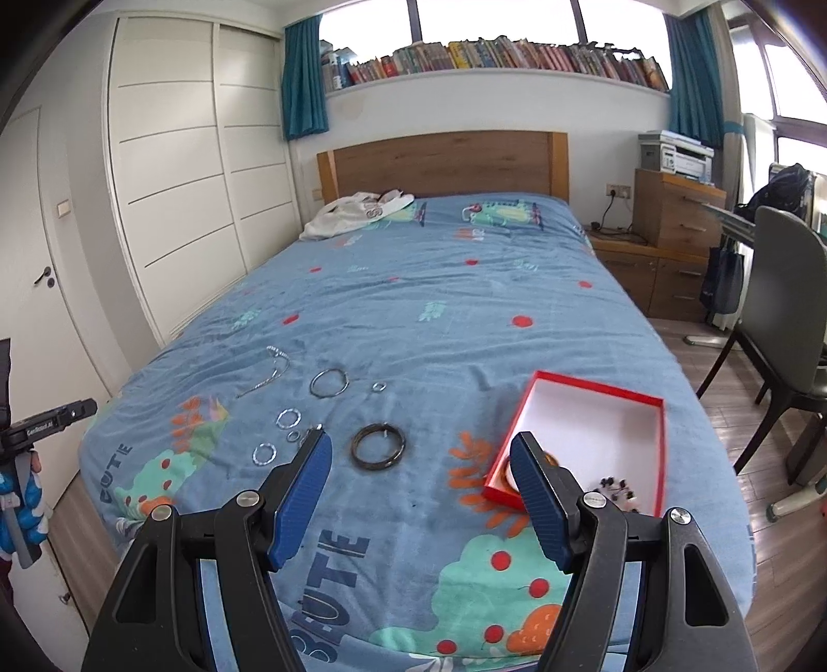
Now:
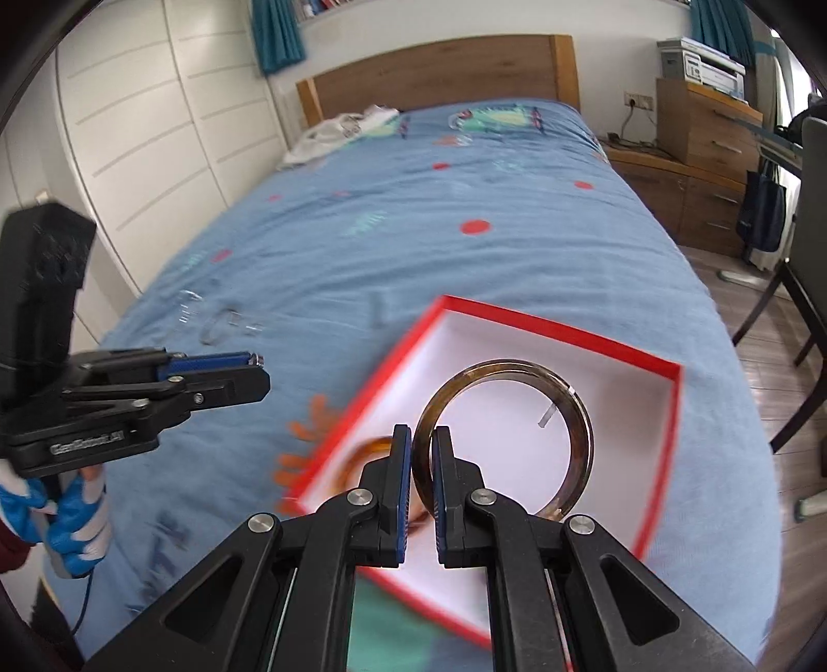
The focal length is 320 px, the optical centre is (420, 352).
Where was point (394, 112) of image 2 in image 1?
[411, 198]
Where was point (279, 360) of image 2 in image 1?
[420, 411]
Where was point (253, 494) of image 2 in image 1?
[433, 498]
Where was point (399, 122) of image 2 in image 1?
[416, 209]
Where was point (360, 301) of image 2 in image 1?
[463, 372]
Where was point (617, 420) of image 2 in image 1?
[633, 430]
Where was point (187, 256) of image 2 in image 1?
[236, 311]
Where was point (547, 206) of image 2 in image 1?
[565, 305]
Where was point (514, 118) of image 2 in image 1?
[517, 214]
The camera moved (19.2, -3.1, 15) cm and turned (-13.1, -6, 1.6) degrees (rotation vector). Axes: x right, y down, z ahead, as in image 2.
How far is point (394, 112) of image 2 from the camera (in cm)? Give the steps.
Match in image 1: (411, 198)
Lens distortion: too large to triangulate
Depth ≈ 118.0 cm
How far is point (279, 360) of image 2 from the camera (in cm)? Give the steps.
Match in image 1: (420, 411)
Lens distortion: too large to triangulate
Depth ≈ 30.9 cm
